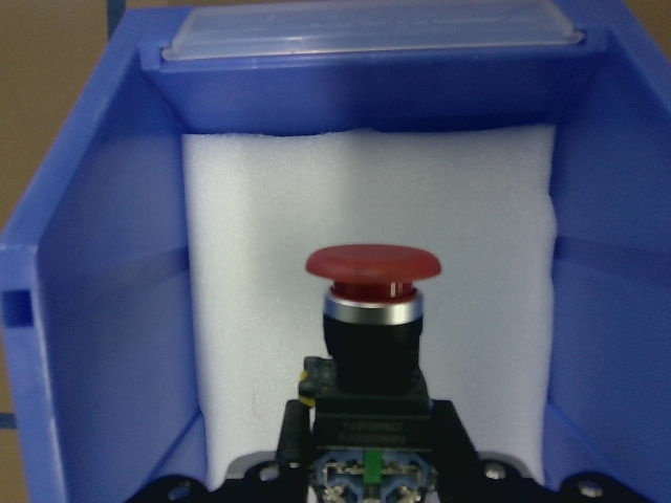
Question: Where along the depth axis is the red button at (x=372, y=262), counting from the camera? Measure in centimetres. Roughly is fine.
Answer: 13 cm.

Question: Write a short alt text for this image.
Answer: Red push button with a black body seen over a white-lined blue bin.

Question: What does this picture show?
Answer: It shows a red mushroom-style push button with a black body in front of a blue plastic bin lined with white padding.

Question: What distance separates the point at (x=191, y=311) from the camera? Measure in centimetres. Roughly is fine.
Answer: 23 cm.

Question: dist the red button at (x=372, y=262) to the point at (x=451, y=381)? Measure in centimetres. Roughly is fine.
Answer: 13 cm.

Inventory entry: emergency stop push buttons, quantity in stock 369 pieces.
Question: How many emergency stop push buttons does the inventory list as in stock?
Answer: The inventory lists 369 pieces in stock.

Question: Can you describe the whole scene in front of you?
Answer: I'm looking down into a blue plastic bin with a sheet of white padding on its bottom and a clear plastic label holder on its far edge. A red mushroom-head push button with a silver collar and a black body is in front of me, with dark gripper parts at the bottom edge of the view. Outside the bin there is a brownish surface with dark blue lines.

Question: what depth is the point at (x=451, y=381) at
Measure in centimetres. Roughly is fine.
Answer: 24 cm.

